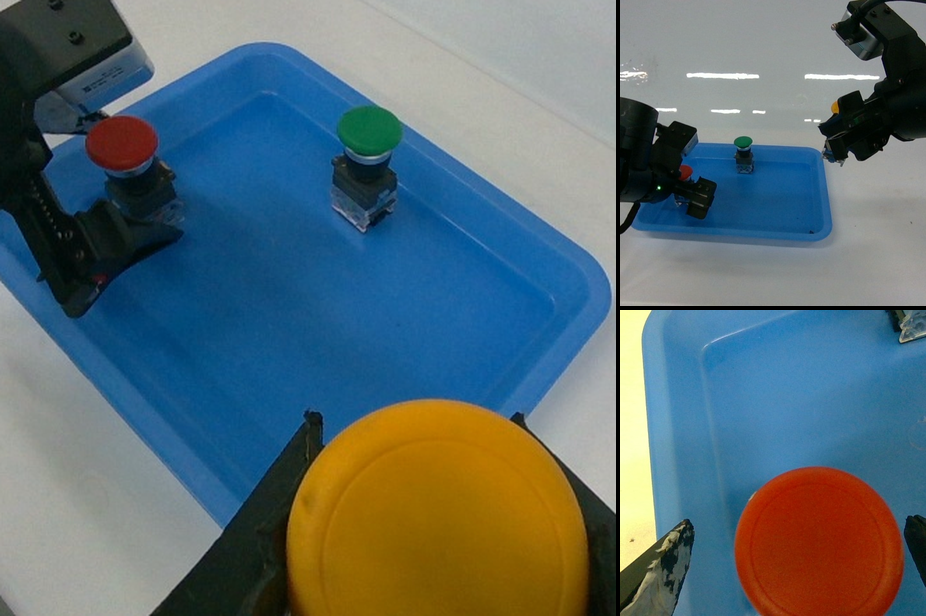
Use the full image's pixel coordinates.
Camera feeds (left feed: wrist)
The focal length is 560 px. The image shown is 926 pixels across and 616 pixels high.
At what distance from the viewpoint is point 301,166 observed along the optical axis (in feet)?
1.332

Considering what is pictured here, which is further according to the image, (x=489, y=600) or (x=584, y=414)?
(x=584, y=414)

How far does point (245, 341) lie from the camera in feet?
1.097

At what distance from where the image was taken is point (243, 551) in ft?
0.220

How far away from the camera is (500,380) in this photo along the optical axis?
12.49 inches

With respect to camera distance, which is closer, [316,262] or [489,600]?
[489,600]

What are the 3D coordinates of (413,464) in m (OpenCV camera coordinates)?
(0.013, 0.020, 0.070)

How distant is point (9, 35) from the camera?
9.03 inches

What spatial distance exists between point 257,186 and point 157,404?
168 mm

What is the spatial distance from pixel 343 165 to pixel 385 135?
0.040 metres

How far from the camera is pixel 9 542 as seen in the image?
11.20 inches

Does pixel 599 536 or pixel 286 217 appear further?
pixel 286 217

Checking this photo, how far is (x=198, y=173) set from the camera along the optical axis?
1.320 feet

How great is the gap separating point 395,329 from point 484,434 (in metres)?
0.269

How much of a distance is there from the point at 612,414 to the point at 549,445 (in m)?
0.046

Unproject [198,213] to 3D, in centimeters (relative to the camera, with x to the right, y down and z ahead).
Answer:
(-7.2, -6.3, 38.4)

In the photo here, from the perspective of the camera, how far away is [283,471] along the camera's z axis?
0.264ft
